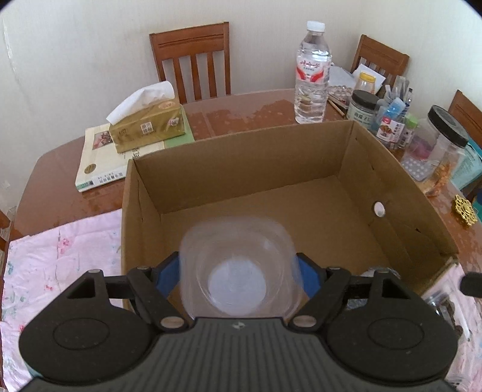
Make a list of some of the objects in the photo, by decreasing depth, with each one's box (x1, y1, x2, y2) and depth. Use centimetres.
- brown wooden chair: [149, 22, 230, 103], 84.2 cm
- brown wooden chair: [351, 34, 409, 87], 83.9 cm
- small jar yellow lid: [359, 71, 376, 83], 45.8 cm
- dark jar black lid: [351, 90, 379, 110], 37.3 cm
- white book: [75, 109, 194, 192], 34.9 cm
- cardboard box: [109, 100, 185, 153], 34.6 cm
- clear plastic water bottle: [294, 21, 332, 123], 31.5 cm
- cardboard box: [122, 121, 458, 293], 31.0 cm

